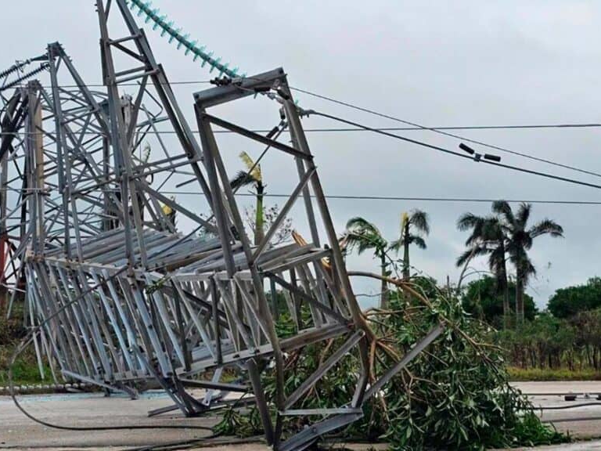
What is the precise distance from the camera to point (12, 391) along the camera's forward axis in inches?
781

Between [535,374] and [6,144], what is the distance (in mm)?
20396

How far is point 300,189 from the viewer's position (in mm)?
13399

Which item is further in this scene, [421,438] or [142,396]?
[142,396]

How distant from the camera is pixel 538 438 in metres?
16.1

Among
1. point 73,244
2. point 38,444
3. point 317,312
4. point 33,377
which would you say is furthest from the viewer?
point 33,377

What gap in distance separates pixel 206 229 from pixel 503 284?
46479 millimetres

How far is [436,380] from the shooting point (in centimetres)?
1561

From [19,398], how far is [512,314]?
34526 mm

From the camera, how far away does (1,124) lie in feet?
82.5

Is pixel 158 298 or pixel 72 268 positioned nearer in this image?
pixel 158 298

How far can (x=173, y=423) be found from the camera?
66.5 ft

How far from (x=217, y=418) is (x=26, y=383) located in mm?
13685

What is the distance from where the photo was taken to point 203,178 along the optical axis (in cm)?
1477

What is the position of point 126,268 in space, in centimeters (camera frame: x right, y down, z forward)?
(-314, 77, 1731)

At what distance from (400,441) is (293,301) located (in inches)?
112

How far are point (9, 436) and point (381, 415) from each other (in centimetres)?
751

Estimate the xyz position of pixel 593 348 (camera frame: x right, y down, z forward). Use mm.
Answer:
(11393, 4761, 37140)

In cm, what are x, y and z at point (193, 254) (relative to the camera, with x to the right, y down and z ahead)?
(-179, 49, 1608)

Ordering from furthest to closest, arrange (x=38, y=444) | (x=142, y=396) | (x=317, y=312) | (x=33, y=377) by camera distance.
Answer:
(x=33, y=377)
(x=142, y=396)
(x=38, y=444)
(x=317, y=312)

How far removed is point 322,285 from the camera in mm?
14365

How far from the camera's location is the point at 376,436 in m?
16.6
